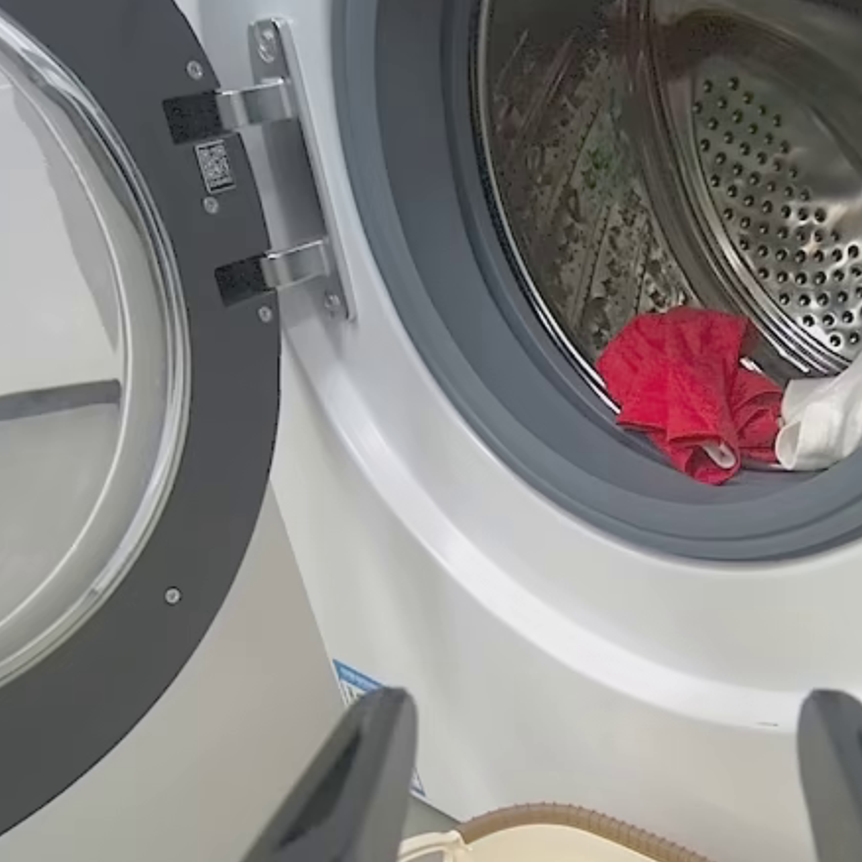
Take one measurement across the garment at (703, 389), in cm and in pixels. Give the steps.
Real span ≈ 8.0 cm
Edges: (621, 423), (752, 370)
Span in pixels = √((752 - 621)² + (423 - 370)²) = 141 px
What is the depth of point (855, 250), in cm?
67.3
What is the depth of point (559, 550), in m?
0.513
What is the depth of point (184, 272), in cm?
46.1
